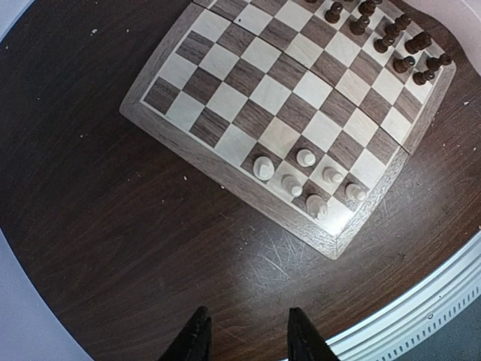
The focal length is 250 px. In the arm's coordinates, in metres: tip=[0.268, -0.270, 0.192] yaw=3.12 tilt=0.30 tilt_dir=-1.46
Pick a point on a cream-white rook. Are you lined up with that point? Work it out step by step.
Cream-white rook: at (263, 169)
Going straight down, the gripper lands at: (257, 215)
Gap right in the image ≈ 0.006 m
Gap up in the image ≈ 0.052 m
Image right, in the arm's axes = (cos(yaw), sin(yaw)) = (cos(3.12), sin(3.12)) = (-1.000, 0.022)
Image up, in the arm's axes = (-sin(yaw), cos(yaw)) = (-0.022, -1.000)
Move = gap right · image right + gap up · image up = 0.006 · (-1.000, 0.022) + 0.052 · (-0.022, -1.000) = (-0.007, -0.052) m
New position = tip + move = (0.268, -0.270) + (-0.007, -0.052) = (0.261, -0.322) m
Distance to move = √((-0.007)² + (-0.052)²) = 0.052 m
Lined up (within 0.02 m)? 0.052 ≥ 0.02, so no
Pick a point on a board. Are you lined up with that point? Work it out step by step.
Board: at (252, 79)
Going straight down, the gripper lands at: (257, 215)
Gap right in the image ≈ -0.004 m
Gap up in the image ≈ 0.140 m
Image right, in the arm's axes = (cos(yaw), sin(yaw)) = (cos(3.12), sin(3.12)) = (-1.000, 0.022)
Image up, in the arm's axes = (-sin(yaw), cos(yaw)) = (-0.022, -1.000)
Move = gap right · image right + gap up · image up = -0.004 · (-1.000, 0.022) + 0.140 · (-0.022, -1.000) = (0.001, -0.140) m
New position = tip + move = (0.268, -0.270) + (0.001, -0.140) = (0.269, -0.410) m
Distance to move = √(0.001² + (-0.140)²) = 0.140 m
Lined up (within 0.02 m)? 0.140 ≥ 0.02, so no
